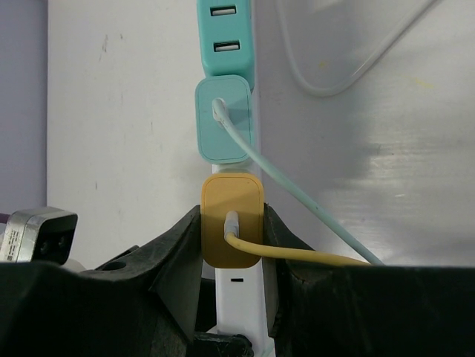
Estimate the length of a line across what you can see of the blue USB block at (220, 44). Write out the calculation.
Real span ≈ 2.4 cm
Endpoints: (201, 46), (252, 42)
Span in pixels = √((252 - 201)² + (46 - 42)²) = 51 px
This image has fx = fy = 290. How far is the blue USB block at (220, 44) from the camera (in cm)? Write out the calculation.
Distance = focal length · real span / span in pixels = 290 · 2.4 / 51 = 13.6 cm
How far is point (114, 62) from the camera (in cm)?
41.8
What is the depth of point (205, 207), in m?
0.13
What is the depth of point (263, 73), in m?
0.25
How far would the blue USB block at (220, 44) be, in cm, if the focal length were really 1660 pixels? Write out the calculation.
Distance = focal length · real span / span in pixels = 1660 · 2.4 / 51 = 78.1 cm
